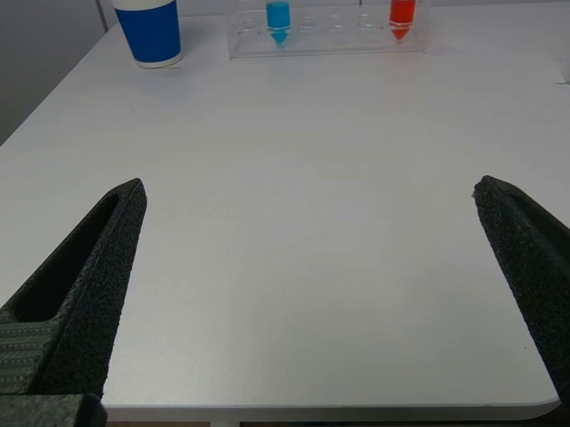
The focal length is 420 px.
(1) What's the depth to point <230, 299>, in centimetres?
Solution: 25.5 centimetres
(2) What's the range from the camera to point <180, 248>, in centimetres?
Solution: 28.7 centimetres
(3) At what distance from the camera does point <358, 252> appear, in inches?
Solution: 10.9 inches
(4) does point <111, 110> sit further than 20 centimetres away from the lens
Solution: yes
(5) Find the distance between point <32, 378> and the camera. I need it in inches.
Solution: 2.5 inches
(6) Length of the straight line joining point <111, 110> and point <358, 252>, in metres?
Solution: 0.307 metres
